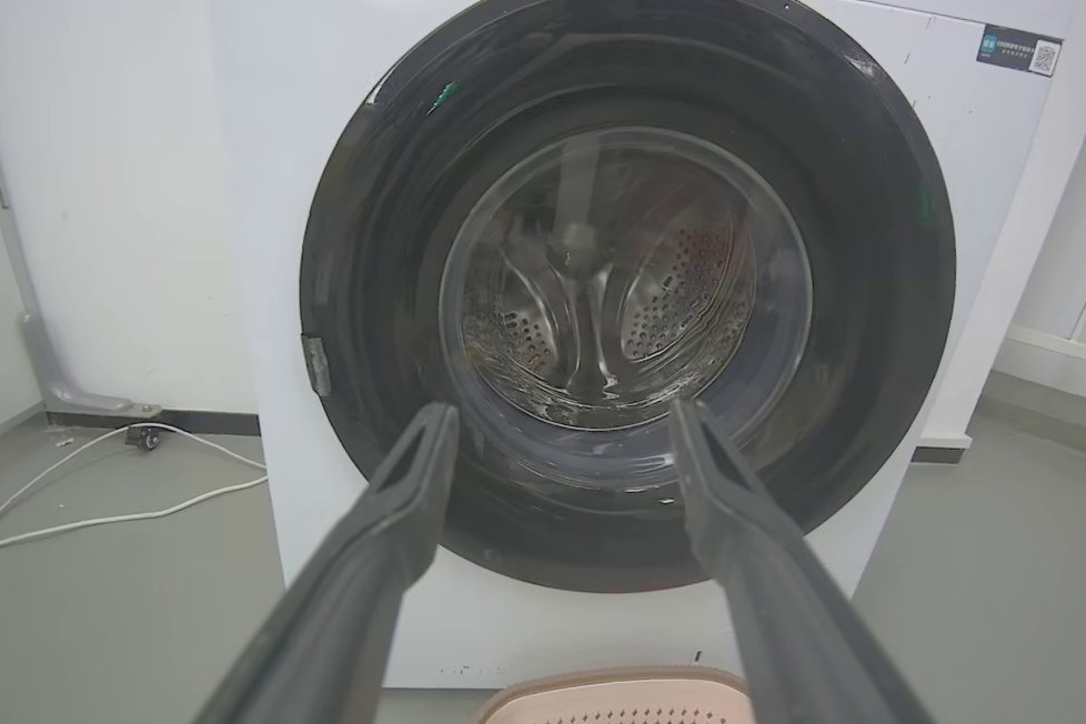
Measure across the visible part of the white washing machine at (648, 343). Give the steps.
True size ≈ 55.8 cm
Edge pixels: (250, 343), (954, 343)
Size in pixels = 954 - 250 = 704 px
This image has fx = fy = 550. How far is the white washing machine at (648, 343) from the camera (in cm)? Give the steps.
Depth = focal length · true size / size in pixels = 550 · 55.8 / 704 = 43.6 cm
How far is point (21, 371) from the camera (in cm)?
99.0
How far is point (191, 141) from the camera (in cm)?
88.9
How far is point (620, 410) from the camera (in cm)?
54.5
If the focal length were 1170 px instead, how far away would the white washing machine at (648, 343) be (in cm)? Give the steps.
Depth = focal length · true size / size in pixels = 1170 · 55.8 / 704 = 92.7 cm
